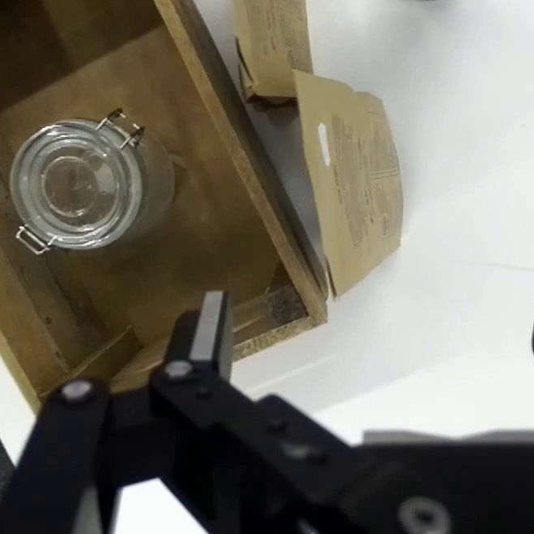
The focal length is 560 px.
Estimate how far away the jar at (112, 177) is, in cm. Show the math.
Real size ≈ 12.4 cm
Endpoints: (13, 198), (171, 165)
Size in the image = √((171 − 13)² + (198 − 165)²) = 161 px
Distance from the camera = focal length × real size / size in the image = 560 × 12.4 / 161 = 43.1 cm
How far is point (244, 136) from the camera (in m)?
0.40
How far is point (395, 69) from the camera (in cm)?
47.2
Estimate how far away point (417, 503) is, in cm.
7.1
